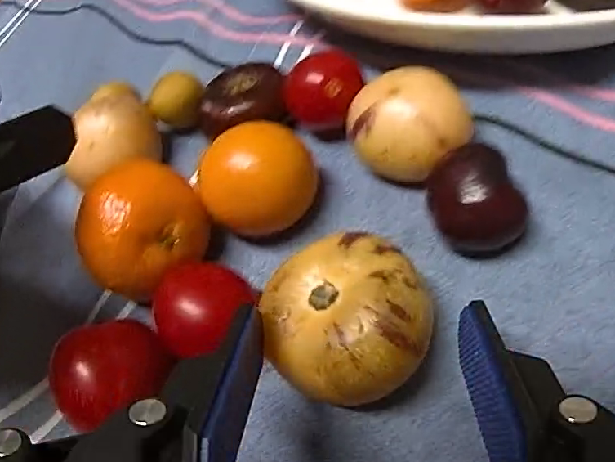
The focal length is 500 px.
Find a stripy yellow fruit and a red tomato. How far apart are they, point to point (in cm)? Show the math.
Stripy yellow fruit: pixel (346, 316), depth ≈ 11.3 cm
Red tomato: pixel (199, 308), depth ≈ 12.9 cm
Difference across the image ≈ 4.1 cm
Depth difference = 12.9 - 11.3 = 1.6 cm
Straight-line distance = √(difference across the image² + depth difference²) = √(4.1² + 1.6²) = 4.4 cm
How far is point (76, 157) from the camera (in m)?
0.176
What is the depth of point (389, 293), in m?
0.116
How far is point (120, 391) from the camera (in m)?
0.113
